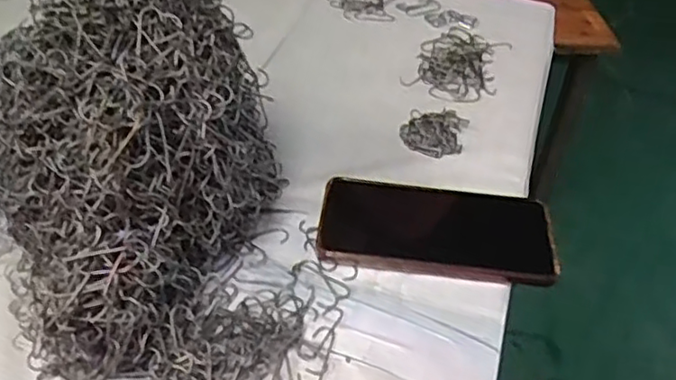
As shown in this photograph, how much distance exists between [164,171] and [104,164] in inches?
1.31

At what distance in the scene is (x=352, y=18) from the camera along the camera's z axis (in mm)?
689

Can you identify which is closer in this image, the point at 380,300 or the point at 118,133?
the point at 118,133

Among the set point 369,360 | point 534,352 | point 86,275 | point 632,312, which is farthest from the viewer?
point 632,312

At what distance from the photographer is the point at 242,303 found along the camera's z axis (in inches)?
16.76

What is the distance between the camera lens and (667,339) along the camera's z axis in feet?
4.721

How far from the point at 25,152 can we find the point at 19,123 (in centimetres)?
1.7

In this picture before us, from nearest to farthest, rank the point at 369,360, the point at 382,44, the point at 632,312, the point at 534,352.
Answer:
the point at 369,360 < the point at 382,44 < the point at 534,352 < the point at 632,312

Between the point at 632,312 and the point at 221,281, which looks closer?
the point at 221,281

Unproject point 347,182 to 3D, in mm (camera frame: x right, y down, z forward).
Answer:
(7, -6, 498)

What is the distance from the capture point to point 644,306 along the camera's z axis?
4.845ft

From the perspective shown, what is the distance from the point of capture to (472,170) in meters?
0.527

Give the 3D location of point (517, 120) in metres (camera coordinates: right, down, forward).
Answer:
(0.162, -0.063, 0.582)

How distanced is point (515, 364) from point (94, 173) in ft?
3.637

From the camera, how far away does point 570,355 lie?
134.3 centimetres

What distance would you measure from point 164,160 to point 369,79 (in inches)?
10.98

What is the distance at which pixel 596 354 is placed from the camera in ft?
4.470

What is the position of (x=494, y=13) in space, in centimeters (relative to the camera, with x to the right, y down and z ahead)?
(17.2, -19.4, 70.9)

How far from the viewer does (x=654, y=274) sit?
1552 mm

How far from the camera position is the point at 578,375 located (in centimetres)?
130.8

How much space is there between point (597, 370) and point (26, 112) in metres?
1.260

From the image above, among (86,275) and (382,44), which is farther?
(382,44)

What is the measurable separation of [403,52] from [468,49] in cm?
6.6
